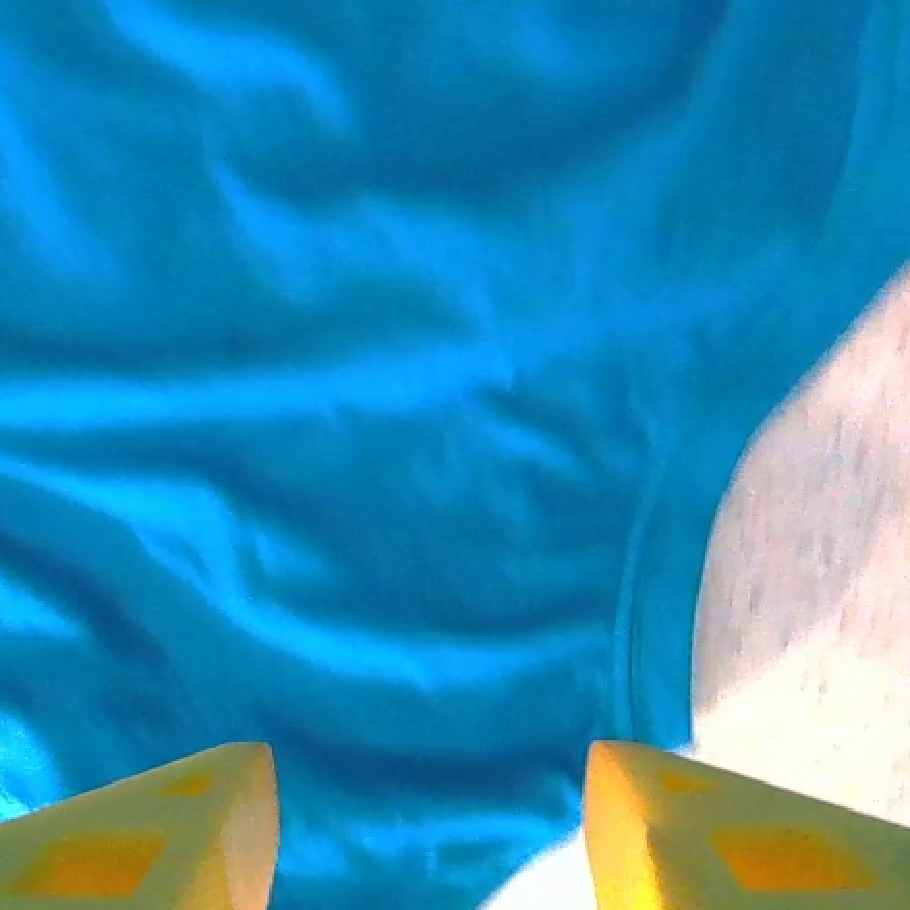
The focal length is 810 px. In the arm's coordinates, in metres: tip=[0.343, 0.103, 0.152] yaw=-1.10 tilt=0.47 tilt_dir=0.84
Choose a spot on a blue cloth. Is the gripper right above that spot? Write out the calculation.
Blue cloth: at (270, 359)
Where the gripper would land: (517, 598)
Gap right in the image ≈ -0.070 m
Gap up in the image ≈ 0.067 m
Image right, in the arm's axes = (cos(yaw), sin(yaw)) = (cos(-1.10), sin(-1.10)) = (0.454, -0.891)
Image up, in the arm's axes = (-sin(yaw), cos(yaw)) = (0.891, 0.454)
Move = gap right × image right + gap up × image up = -0.070 × (0.454, -0.891) + 0.067 × (0.891, 0.454) = (0.028, 0.093) m
Target = tip + move = (0.343, 0.103) + (0.028, 0.093) = (0.371, 0.196) m
Distance to move = √(0.028² + 0.093²) = 0.097 m
Lined up (within 0.02 m)? 0.097 ≥ 0.02, so no
